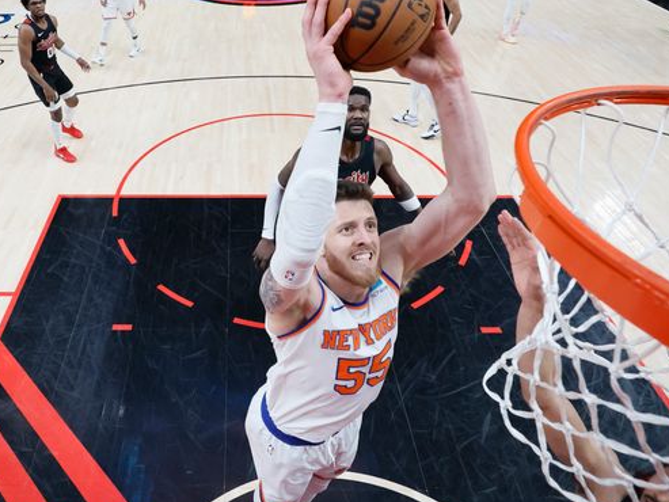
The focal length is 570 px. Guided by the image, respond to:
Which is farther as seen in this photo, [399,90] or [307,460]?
[399,90]

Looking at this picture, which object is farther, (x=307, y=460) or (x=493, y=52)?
(x=493, y=52)

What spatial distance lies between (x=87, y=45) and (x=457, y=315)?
7.13 meters

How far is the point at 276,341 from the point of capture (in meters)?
2.02

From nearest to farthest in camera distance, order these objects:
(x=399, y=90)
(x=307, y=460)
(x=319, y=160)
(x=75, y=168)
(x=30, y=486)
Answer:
1. (x=319, y=160)
2. (x=307, y=460)
3. (x=30, y=486)
4. (x=75, y=168)
5. (x=399, y=90)

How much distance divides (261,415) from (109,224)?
3.24 m

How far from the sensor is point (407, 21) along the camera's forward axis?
5.48 ft

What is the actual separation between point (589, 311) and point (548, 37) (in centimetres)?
665

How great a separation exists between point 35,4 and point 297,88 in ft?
11.4

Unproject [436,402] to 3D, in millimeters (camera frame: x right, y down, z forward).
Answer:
(637, 968, 3837)

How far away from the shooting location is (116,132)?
6387 mm

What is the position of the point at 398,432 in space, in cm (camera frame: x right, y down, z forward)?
(37, 110, 363)

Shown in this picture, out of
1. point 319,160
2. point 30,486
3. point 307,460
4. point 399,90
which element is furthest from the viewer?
point 399,90

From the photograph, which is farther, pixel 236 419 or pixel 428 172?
pixel 428 172

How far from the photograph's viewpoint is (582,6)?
1117 centimetres

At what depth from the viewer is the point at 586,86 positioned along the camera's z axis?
8114 millimetres

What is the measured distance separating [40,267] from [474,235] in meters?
3.72

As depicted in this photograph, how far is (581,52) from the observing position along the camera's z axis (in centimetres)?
916

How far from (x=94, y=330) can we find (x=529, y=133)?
3.26 metres

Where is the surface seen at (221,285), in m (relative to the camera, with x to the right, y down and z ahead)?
(-0.90, 0.27, 4.47)

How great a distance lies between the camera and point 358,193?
2064mm

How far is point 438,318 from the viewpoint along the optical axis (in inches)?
174

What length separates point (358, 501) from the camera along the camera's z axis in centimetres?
327
